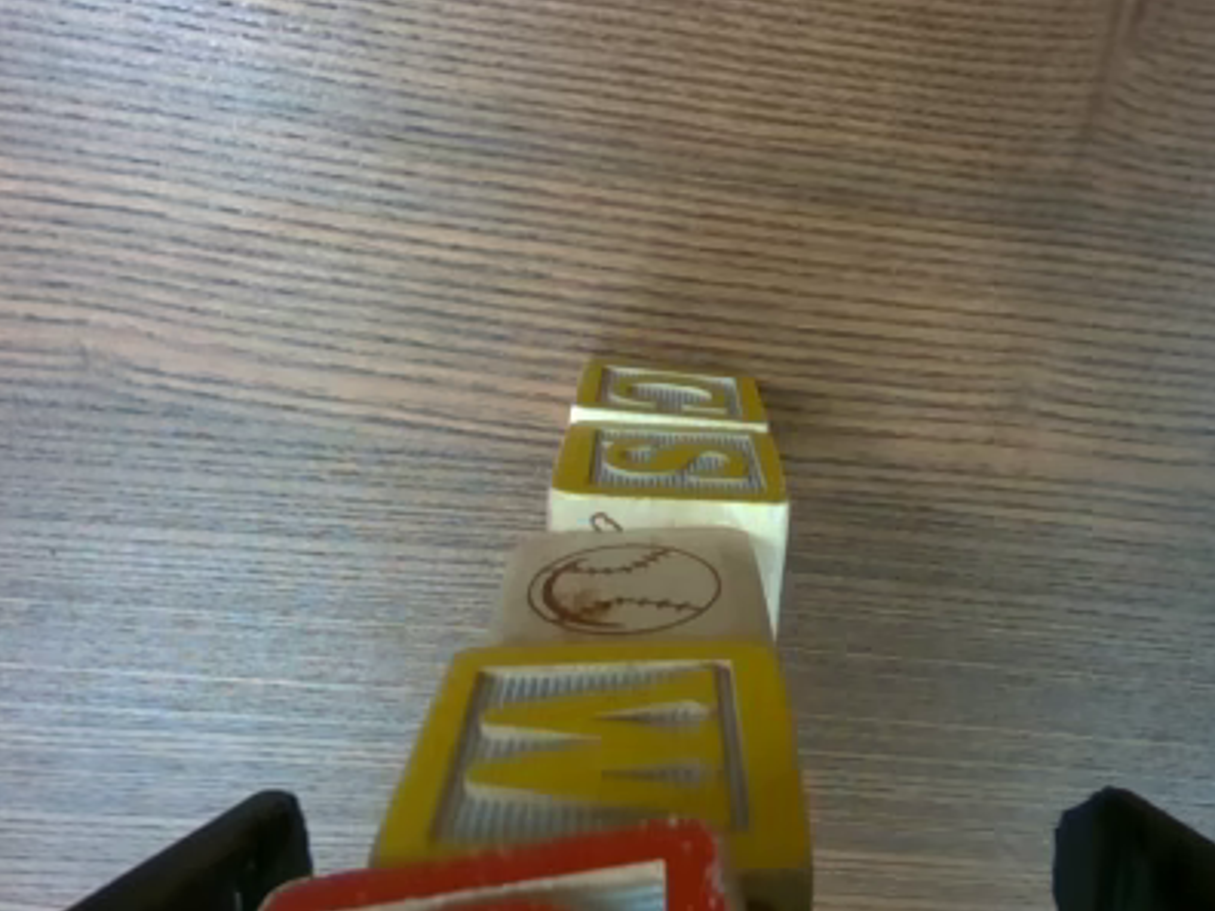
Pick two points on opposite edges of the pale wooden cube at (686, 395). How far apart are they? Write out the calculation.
Physical size ≈ 2.9 cm
Edge pixels: (579, 390), (760, 399)
Apparent size = sqrt((760 - 579)^2 + (399 - 390)^2) = 181 px
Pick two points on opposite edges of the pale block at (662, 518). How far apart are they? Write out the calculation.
Physical size ≈ 2.9 cm
Edge pixels: (551, 507), (786, 532)
Apparent size = sqrt((786 - 551)^2 + (532 - 507)^2) = 236 px
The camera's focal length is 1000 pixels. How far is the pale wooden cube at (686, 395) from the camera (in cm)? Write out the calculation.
Depth = focal length * physical size / apparent size = 1000 * 2.9 / 181 = 16.0 cm
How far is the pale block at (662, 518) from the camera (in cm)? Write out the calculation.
Depth = focal length * physical size / apparent size = 1000 * 2.9 / 236 = 12.3 cm
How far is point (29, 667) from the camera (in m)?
0.193
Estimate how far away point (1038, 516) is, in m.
0.189
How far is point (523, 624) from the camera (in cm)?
9.8
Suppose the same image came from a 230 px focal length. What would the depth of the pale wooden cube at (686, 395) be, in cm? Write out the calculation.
Depth = focal length * physical size / apparent size = 230 * 2.9 / 181 = 3.7 cm
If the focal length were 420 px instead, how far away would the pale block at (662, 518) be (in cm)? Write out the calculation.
Depth = focal length * physical size / apparent size = 420 * 2.9 / 236 = 5.2 cm
